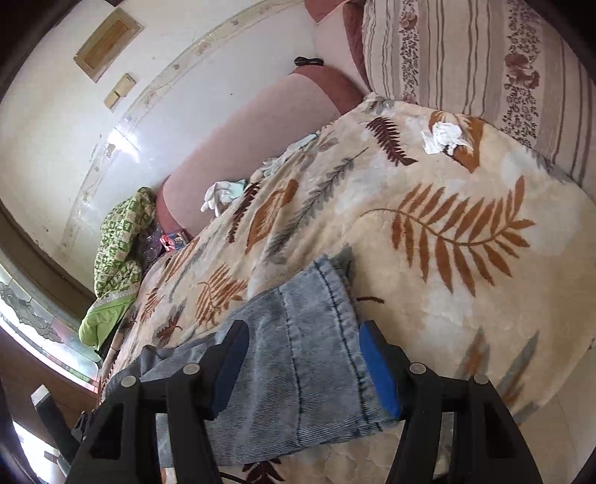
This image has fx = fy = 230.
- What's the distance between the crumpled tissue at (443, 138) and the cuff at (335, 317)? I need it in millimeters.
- The distance is about 257 mm.
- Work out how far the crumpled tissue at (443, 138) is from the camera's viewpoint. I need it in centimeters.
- Maybe 22 cm.
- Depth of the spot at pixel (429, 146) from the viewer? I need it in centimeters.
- 25 cm or so.
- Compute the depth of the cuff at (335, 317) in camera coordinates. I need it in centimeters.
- Maybe 19 cm.
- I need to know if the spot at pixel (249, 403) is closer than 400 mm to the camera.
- Yes.
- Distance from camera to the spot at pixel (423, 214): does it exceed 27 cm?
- No.
